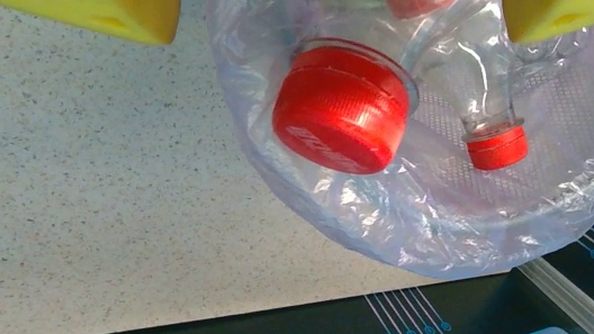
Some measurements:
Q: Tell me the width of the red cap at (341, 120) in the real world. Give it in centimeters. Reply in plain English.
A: The estimated width of the red cap at (341, 120) is 2.9 centimetres.
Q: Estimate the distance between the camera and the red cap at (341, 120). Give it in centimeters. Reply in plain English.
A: In camera coordinates, the red cap at (341, 120) has a depth of 9.3 centimetres.
